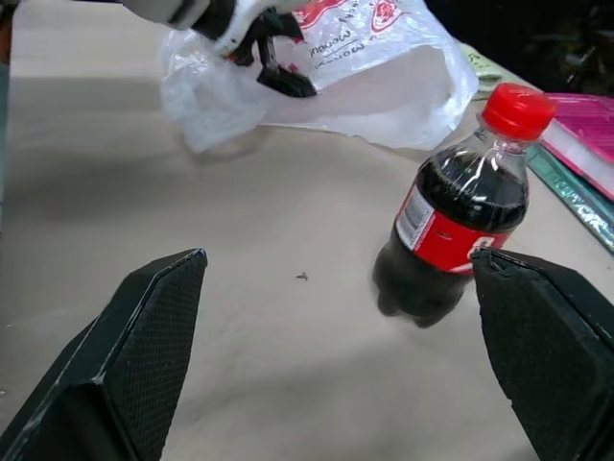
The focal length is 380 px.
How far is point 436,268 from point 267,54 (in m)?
0.247

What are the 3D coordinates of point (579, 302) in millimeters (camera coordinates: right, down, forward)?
(49, 12, 66)

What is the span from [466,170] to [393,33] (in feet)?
0.819

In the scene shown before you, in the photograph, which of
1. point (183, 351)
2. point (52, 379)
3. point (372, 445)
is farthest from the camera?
point (372, 445)

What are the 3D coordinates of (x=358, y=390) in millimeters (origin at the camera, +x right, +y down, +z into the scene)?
(31, 87, 206)

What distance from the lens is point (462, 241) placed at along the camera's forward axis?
0.199 meters

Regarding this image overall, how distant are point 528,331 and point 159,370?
7.1 cm

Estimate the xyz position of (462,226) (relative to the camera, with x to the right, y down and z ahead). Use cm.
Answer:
(8.3, -0.3, 19.4)

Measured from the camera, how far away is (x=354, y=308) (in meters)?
0.245

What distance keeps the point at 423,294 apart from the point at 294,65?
0.279 metres

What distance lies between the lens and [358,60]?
381 mm

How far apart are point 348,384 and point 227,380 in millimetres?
66

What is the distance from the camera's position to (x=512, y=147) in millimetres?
186

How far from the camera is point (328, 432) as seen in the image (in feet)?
0.615

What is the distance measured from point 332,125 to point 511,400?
0.368 metres

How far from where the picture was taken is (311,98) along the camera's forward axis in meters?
0.391

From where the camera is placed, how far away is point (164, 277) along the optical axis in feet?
0.254

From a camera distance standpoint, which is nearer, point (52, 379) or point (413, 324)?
point (52, 379)

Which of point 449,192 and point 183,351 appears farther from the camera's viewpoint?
point 449,192

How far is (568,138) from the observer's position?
15.56 inches

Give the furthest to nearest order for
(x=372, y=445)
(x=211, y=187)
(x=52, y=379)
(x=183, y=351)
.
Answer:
(x=211, y=187), (x=372, y=445), (x=183, y=351), (x=52, y=379)

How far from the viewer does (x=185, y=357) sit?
83 mm

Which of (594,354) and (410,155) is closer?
(594,354)
